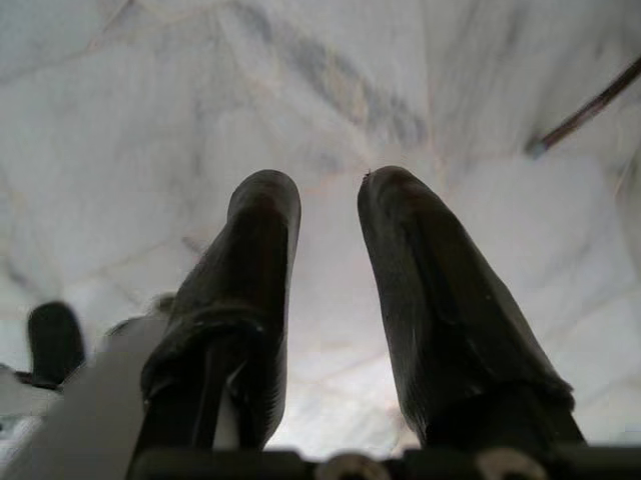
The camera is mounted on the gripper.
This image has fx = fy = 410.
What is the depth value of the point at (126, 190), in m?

0.609 m.

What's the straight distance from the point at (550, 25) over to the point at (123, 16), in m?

0.785 m.

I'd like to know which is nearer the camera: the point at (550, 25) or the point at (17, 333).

The point at (17, 333).

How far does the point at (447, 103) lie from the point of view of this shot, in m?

0.679 m.

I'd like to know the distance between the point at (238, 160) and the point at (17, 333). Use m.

0.420 m.

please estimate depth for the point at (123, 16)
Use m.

0.620 m.

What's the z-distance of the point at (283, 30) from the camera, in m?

0.644 m.

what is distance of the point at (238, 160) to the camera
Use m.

0.624 m.

